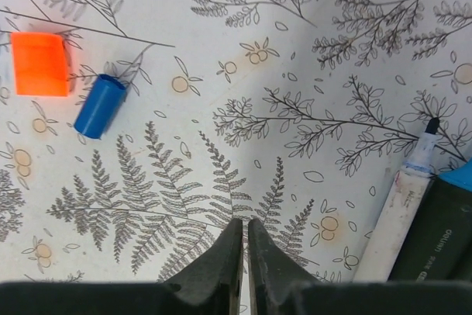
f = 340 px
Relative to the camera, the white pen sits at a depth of 15.2 cm.
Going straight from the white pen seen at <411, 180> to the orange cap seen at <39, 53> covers 19.1 cm.
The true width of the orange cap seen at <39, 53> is 2.6 cm.
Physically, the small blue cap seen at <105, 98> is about 3.3 cm in length.
